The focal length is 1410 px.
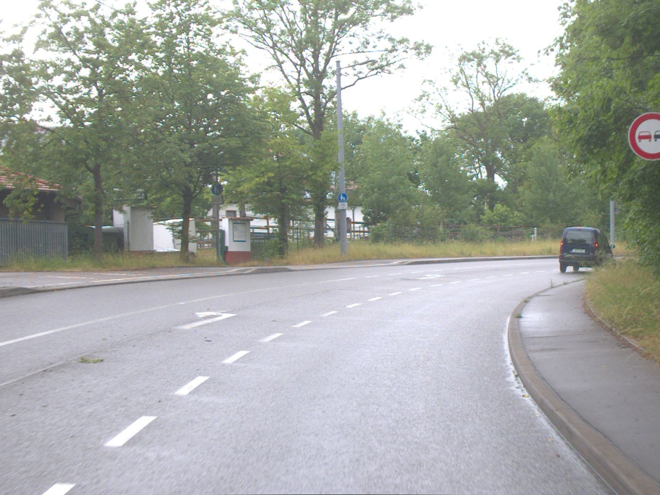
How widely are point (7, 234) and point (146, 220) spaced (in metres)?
9.51

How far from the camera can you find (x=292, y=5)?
62131mm

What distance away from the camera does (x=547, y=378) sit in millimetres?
14006

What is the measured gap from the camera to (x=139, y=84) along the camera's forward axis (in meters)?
40.5

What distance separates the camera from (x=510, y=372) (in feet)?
51.5

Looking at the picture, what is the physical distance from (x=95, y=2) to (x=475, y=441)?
33383 millimetres

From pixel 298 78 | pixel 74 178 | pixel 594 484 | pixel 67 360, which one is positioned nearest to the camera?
pixel 594 484

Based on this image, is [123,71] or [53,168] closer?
[53,168]

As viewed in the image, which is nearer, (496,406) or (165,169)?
(496,406)

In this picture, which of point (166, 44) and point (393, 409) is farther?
point (166, 44)

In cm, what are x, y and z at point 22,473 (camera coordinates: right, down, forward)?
(-189, 138, 870)

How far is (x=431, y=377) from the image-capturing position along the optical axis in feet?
48.7

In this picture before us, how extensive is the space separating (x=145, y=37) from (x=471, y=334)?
22406mm

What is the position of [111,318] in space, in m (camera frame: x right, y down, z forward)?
(-3.28, 1.06, 21.20)

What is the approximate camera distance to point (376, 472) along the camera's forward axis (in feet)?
29.5

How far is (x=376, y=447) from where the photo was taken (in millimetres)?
9999

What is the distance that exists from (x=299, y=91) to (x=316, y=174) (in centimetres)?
352

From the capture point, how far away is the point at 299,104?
59.6 m

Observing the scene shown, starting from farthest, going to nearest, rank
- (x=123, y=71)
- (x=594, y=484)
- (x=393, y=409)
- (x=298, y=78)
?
(x=298, y=78), (x=123, y=71), (x=393, y=409), (x=594, y=484)

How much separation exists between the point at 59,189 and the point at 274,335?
2971 cm

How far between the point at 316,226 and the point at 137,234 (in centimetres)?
2203

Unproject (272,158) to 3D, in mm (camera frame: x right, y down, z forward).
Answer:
(-2381, -3655, 58558)

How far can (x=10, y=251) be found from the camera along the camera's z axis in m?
41.3
